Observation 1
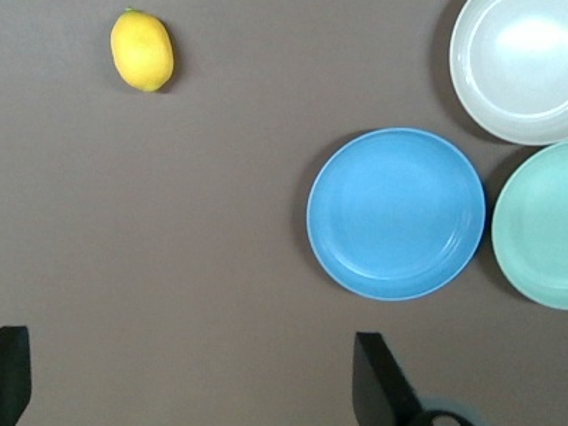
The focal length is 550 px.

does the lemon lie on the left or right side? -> left
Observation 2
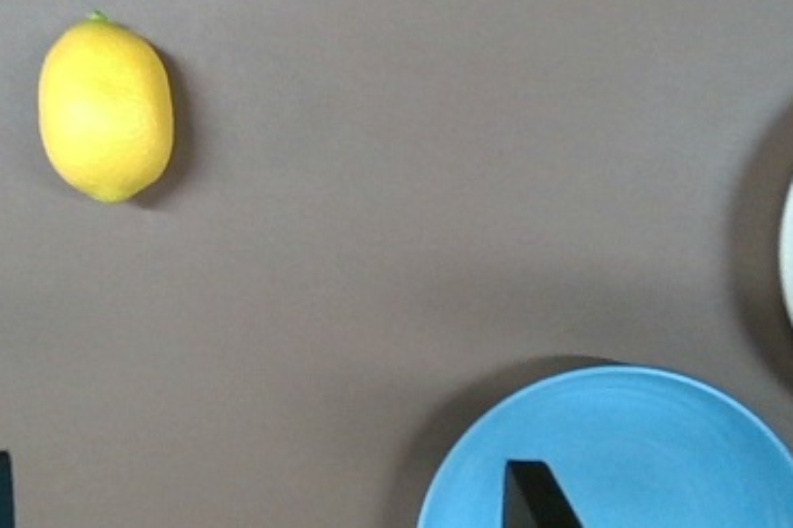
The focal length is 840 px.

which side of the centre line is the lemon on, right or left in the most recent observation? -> left
